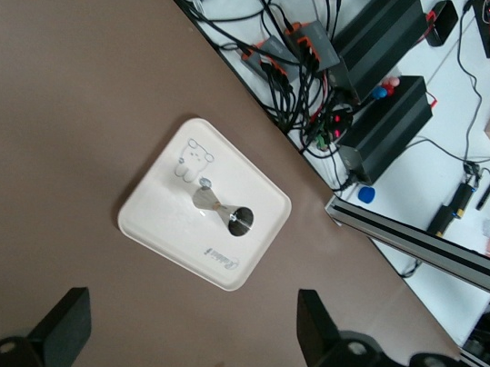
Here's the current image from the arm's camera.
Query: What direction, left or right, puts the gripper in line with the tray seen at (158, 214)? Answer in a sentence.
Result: I'd say left.
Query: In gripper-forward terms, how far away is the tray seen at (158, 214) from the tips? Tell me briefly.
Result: About 0.408 metres along the axis.
